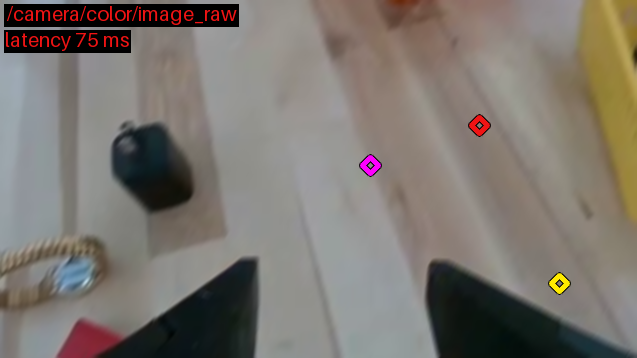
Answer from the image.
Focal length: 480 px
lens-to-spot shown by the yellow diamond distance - 22.8 cm.
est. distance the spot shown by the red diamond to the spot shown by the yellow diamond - 9.7 cm.
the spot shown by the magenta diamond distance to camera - 27.5 cm.
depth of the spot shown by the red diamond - 28.0 cm.
